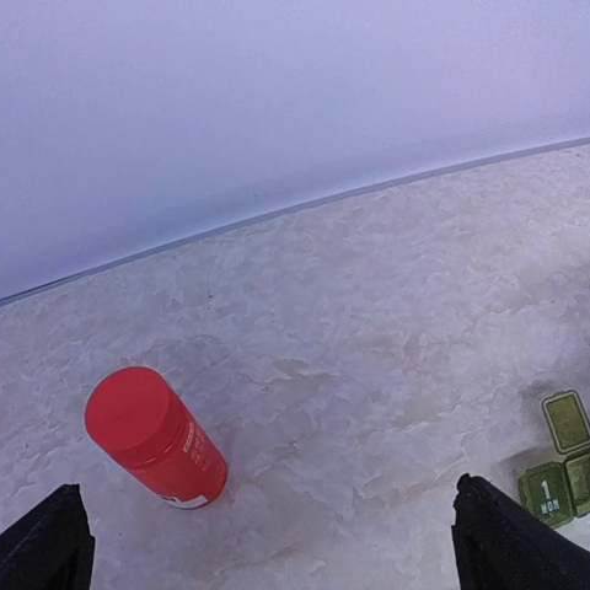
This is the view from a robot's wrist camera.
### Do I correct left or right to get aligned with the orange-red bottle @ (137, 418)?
left

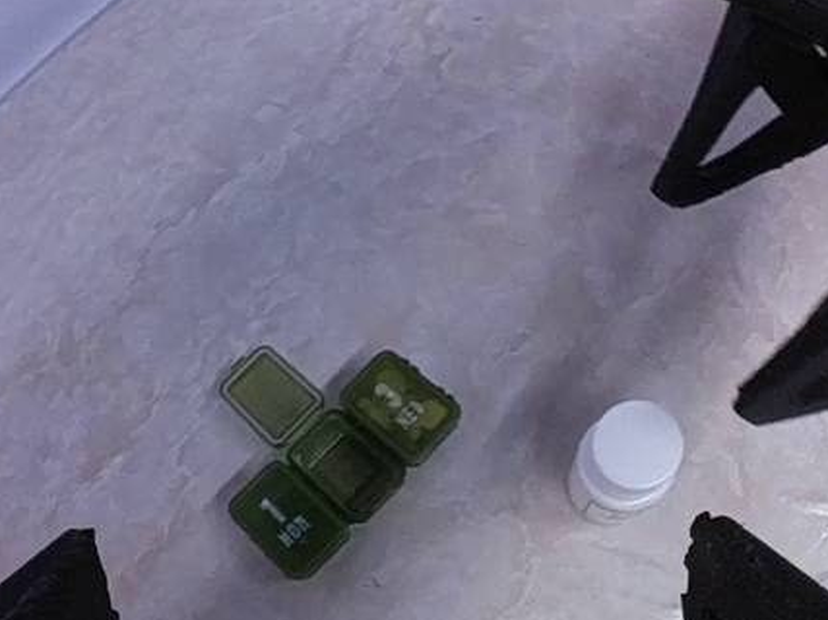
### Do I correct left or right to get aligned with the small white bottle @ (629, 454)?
right

